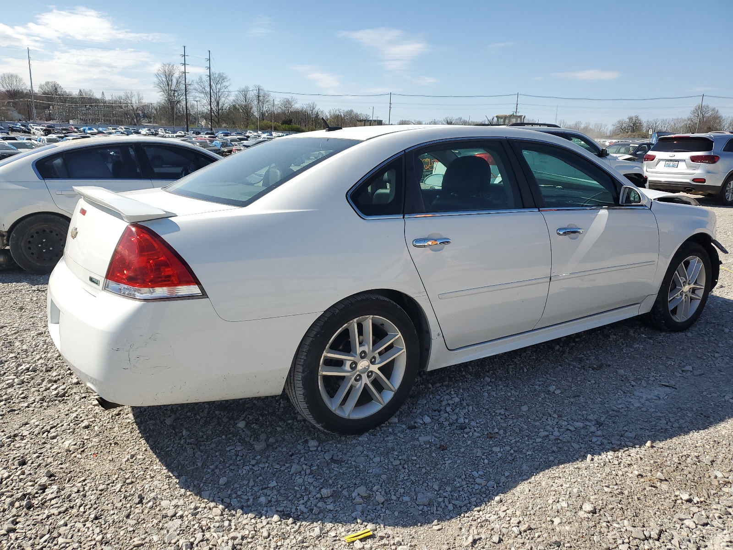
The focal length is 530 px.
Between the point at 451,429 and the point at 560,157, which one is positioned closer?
the point at 451,429

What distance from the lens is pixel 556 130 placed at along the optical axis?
10.1 meters

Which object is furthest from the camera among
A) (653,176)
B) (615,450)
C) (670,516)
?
(653,176)

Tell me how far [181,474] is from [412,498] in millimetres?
1106

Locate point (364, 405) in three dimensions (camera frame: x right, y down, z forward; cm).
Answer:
(-1, 72, 294)

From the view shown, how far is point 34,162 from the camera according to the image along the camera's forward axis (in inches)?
243

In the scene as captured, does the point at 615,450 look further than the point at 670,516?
Yes

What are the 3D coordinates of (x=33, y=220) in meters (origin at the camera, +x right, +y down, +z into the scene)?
(-3.81, -0.62, 6.11)

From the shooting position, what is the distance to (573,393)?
11.3 feet

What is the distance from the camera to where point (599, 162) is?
3.85 m

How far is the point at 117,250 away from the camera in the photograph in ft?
7.72

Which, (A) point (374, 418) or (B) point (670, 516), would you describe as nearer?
(B) point (670, 516)

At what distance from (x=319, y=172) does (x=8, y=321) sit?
3471mm

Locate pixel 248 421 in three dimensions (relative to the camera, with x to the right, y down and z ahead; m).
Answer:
(-0.67, 0.84, 3.05)

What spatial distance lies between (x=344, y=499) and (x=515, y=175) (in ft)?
7.14

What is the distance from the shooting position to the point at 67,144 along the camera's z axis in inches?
251

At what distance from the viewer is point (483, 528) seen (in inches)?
88.7

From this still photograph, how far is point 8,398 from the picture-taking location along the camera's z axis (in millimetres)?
3205

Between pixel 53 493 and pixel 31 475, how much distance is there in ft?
0.69

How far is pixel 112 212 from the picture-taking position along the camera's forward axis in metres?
2.58

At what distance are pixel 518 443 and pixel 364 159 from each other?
173 cm

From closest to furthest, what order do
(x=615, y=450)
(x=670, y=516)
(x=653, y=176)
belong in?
(x=670, y=516) → (x=615, y=450) → (x=653, y=176)

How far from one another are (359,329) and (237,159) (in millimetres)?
1472
